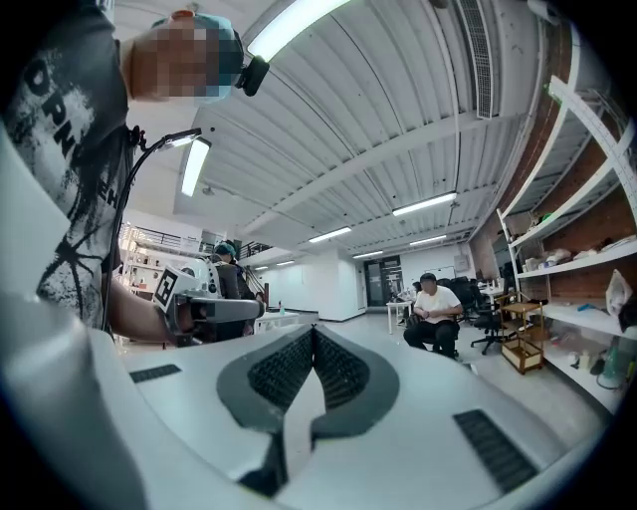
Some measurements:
the surface at <342, 116> ↔ the surface at <285, 275> distance	6.60 meters.
d(the surface at <275, 231>, the surface at <451, 205>)	4.40 meters.
the surface at <342, 116> range from camera	1.34 meters.
the surface at <346, 296> to the surface at <437, 320> depth separation	4.23 meters.
the surface at <316, 249>/the surface at <285, 275> farther from lens	The surface at <285, 275>.
lens-to-surface at <451, 205> distance	2.30 meters.
viewer distance to the surface at <275, 231>	4.32 meters.
spatial distance the surface at <437, 320> to the surface at <346, 296>	4.34 meters.
